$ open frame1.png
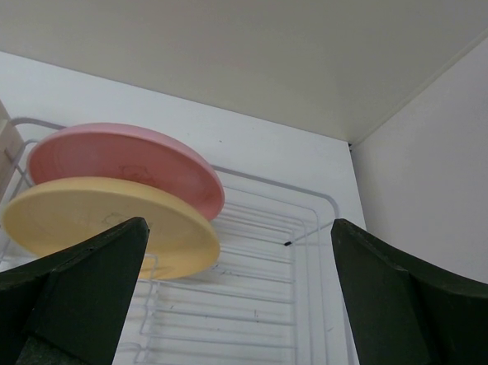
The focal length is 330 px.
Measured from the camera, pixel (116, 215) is 30.2 cm away.
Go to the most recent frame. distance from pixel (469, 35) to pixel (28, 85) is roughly 65.8 cm
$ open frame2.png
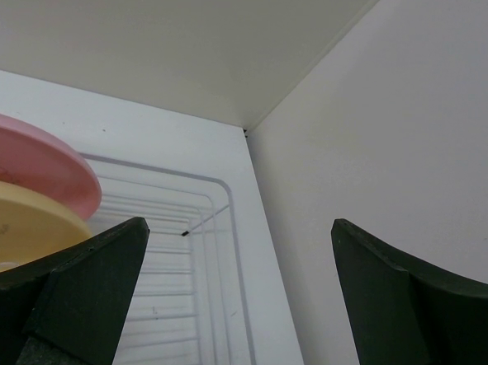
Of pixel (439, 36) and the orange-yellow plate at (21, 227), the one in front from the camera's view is the orange-yellow plate at (21, 227).
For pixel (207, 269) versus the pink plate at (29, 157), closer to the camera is the pink plate at (29, 157).
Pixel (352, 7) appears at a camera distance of 49.7 cm.
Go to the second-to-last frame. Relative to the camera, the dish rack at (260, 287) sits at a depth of 46.4 cm.
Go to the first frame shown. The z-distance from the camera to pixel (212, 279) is 44.3 cm.
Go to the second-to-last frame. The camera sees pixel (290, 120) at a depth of 63.0 cm.
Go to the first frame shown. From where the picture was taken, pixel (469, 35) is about 47.3 cm away.
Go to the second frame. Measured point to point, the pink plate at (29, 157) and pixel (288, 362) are 44.4 cm apart.
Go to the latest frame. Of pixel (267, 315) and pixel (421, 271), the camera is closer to pixel (421, 271).
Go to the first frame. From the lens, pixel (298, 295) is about 47.9 cm away.
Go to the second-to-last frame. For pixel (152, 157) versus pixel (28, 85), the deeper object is pixel (28, 85).
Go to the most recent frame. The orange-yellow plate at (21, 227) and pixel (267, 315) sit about 37.6 cm from each other.
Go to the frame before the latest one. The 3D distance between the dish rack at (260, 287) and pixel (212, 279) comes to 7.3 cm.
